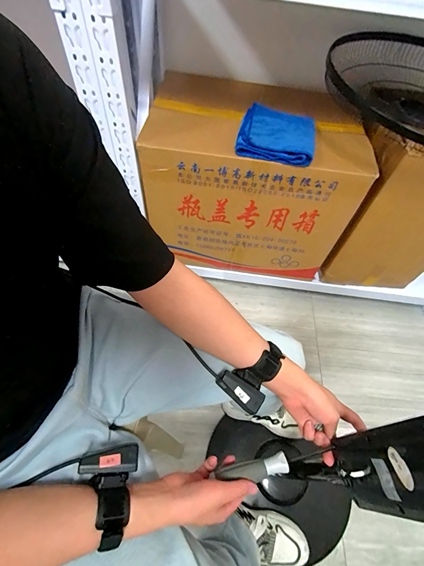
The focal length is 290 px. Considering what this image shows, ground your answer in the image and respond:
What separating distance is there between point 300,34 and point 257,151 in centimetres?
41.4

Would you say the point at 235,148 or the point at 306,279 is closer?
the point at 235,148

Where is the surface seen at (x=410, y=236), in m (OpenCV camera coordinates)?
(0.593, -0.137, 0.873)

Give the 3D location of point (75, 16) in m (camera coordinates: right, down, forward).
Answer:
(-0.237, -0.460, 0.506)

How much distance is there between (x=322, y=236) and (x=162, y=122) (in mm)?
551

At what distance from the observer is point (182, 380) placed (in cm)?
47.3

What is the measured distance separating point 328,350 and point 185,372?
2.588 feet

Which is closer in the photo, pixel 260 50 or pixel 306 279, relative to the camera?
pixel 260 50

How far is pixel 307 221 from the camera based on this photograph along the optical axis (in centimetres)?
83.3

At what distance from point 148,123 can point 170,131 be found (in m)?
0.064

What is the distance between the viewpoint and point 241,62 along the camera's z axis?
90.9 centimetres

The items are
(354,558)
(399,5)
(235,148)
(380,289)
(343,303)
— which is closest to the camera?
(399,5)

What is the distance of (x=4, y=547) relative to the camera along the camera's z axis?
0.902 ft

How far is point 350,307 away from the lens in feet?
3.960

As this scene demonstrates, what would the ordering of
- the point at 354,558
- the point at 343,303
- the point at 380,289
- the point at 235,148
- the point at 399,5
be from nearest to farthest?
the point at 399,5 < the point at 235,148 < the point at 354,558 < the point at 380,289 < the point at 343,303

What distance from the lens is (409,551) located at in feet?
2.693

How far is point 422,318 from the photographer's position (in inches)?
47.37

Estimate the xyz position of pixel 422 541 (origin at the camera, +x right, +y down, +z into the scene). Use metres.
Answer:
(0.606, 0.742, 0.840)

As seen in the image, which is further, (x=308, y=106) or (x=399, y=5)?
(x=308, y=106)

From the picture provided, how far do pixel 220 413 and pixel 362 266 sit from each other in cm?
67.1

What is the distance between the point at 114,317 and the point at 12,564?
282 millimetres

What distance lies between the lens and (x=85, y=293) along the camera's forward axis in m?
0.462

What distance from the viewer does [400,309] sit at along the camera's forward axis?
1.221 m
